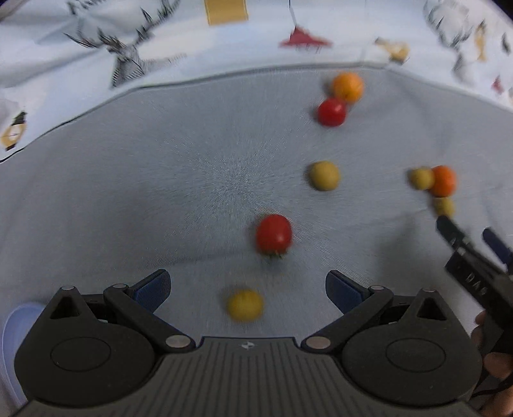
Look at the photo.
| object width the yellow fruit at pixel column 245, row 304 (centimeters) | 2.8 |
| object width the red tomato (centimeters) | 2.9 |
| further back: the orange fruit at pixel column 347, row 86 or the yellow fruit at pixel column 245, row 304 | orange fruit |
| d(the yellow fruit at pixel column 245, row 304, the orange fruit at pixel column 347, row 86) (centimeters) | 23.4 |
